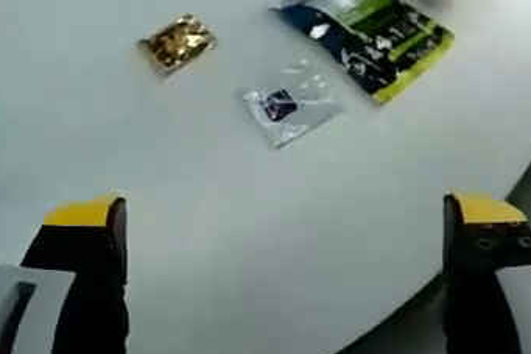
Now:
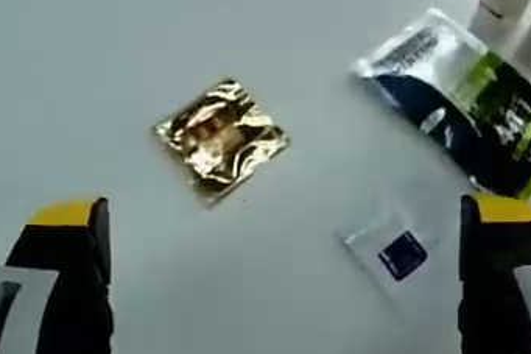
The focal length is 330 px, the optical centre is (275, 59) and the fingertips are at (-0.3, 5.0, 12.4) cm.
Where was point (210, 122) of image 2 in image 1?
[171, 34]
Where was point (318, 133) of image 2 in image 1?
[238, 38]
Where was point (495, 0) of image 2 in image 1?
out of view
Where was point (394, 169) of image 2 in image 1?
[284, 57]
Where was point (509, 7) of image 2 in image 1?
out of view
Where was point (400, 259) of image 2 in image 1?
[276, 107]
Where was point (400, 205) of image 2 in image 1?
[284, 77]
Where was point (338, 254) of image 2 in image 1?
[237, 104]
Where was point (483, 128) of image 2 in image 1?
[362, 36]
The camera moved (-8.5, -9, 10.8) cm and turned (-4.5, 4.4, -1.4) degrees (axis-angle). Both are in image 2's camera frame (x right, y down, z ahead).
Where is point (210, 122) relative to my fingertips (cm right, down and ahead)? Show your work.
Match in image 1: (171, 34)
Lens distortion: small
With the camera's turn undone = (171, 34) rotated by (4.5, -4.4, 1.4) degrees = (142, 4)
Parallax in y = 4 - 122 = -118 px
Pixels from centre = 4 - 59 = -55 px
Depth = (focal length * move down - pixels from centre * move ahead) / parallax = (330 * (-9) - (-55) * 10.8) / (-118) = (-2970 - (-594)) / (-118) = -2376 / (-118) = 20.1 cm
Right of the camera = (x - centre x) * depth / focal length = (210 - 275) * 20.1 / 330 = -4.0 cm
Down from the camera = (y - centre y) * depth / focal length = (122 - 59) * 20.1 / 330 = 3.8 cm
Offset = (right, down, depth) - fingertips = (-4.0, 3.8, 20.1) - (-0.3, 5.0, 12.4) = (-3.7, -1.2, 7.7) cm
Between the fingers? no
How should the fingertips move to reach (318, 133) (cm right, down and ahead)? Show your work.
Match in image 1: (238, 38)
Lens distortion: small
With the camera's turn undone = (238, 38) rotated by (4.5, -4.4, 1.4) degrees = (212, 10)
Parallax in y = 10 - 133 = -123 px
Pixels from centre = 10 - 59 = -49 px
Depth = (focal length * move down - pixels from centre * move ahead) / parallax = (330 * (-9) - (-49) * 10.8) / (-123) = (-2970 - (-529.2)) / (-123) = -2440.8 / (-123) = 19.8 cm
Right of the camera = (x - centre x) * depth / focal length = (318 - 275) * 19.8 / 330 = 2.6 cm
Down from the camera = (y - centre y) * depth / focal length = (133 - 59) * 19.8 / 330 = 4.4 cm
Offset = (right, down, depth) - fingertips = (2.6, 4.4, 19.8) - (-0.3, 5.0, 12.4) = (2.9, -0.6, 7.4) cm
Between the fingers? no
